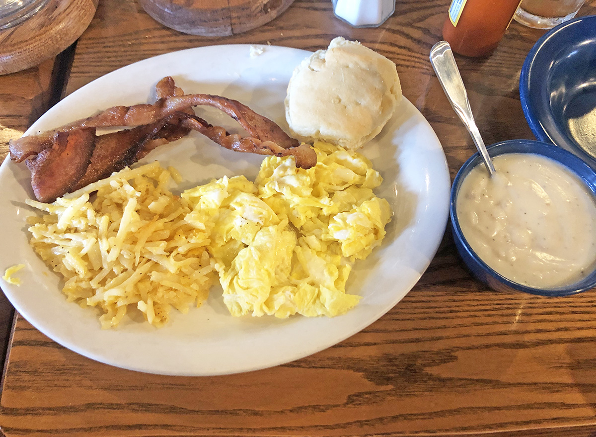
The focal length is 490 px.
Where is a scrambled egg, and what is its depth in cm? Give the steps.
Pixel: (291, 231)
Opposite edges: (215, 264), (384, 199)
Span in pixels = √((384 - 215)² + (264 - 199)²) = 181 px
Actual span ≈ 11.2 cm
Distance = focal length × actual span / span in pixels = 490 × 11.2 / 181 = 30.3 cm
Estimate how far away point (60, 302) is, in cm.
28.4
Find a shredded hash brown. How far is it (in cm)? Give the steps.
Pixel: (126, 246)
Opposite edges: (28, 204), (215, 277)
Span in pixels = √((215 - 28)² + (277 - 204)²) = 201 px
Actual span ≈ 12.1 cm
Distance = focal length × actual span / span in pixels = 490 × 12.1 / 201 = 29.5 cm
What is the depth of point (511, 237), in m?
0.270
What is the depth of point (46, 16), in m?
0.379
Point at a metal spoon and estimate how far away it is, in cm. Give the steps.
Pixel: (458, 94)
Opposite edges: (436, 43), (491, 175)
Span in pixels = √((491 - 436)² + (175 - 43)²) = 143 px
Actual span ≈ 9.4 cm
Distance = focal length × actual span / span in pixels = 490 × 9.4 / 143 = 32.2 cm
